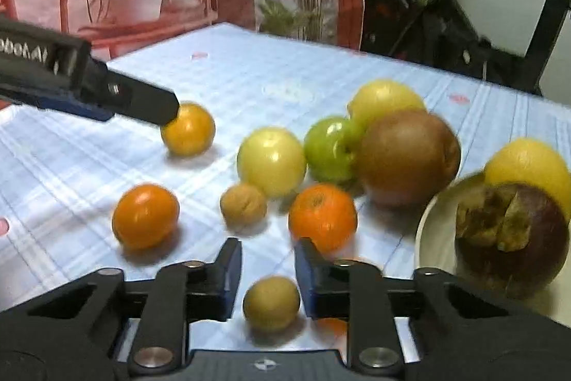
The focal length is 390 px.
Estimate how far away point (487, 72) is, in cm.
91.4
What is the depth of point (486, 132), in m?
0.320
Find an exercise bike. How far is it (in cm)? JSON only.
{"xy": [412, 19], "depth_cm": 108.4}
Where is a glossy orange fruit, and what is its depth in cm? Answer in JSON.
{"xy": [146, 215], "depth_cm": 20.4}
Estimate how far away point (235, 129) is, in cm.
34.2
